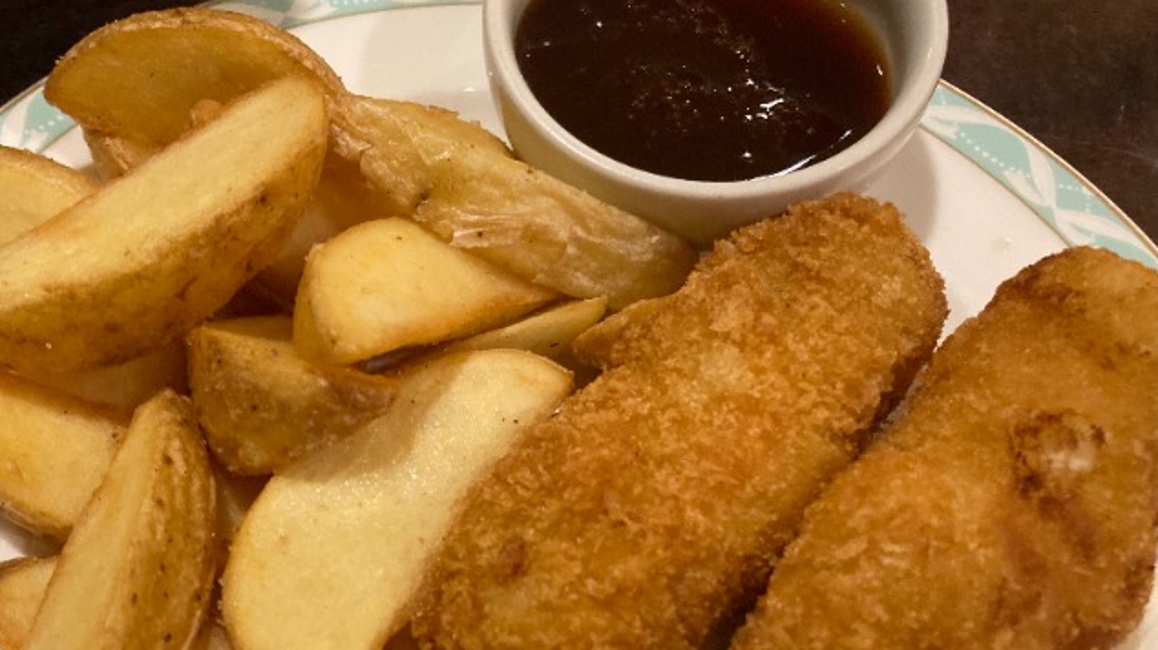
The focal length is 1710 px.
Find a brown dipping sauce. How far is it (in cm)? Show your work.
Pixel: (702, 62)
Opposite edges: (519, 33), (888, 92)
Size in pixels = √((888 − 519)² + (92 − 33)²) = 374 px
Real size ≈ 6.7 cm
Distance = focal length × real size ÷ size in pixels = 1710 × 6.7 ÷ 374 = 30.6 cm
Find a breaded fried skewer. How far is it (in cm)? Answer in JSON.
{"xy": [662, 497], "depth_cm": 26.0}
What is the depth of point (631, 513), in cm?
25.9
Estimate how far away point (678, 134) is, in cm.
29.9
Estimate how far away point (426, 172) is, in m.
0.285
